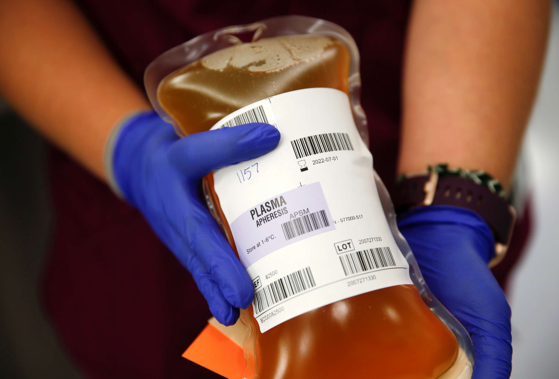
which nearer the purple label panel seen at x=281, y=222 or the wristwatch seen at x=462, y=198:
The purple label panel
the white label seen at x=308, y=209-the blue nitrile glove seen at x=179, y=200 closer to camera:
The white label
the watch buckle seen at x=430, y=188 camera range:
27 cm
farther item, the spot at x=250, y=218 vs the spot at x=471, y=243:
The spot at x=471, y=243
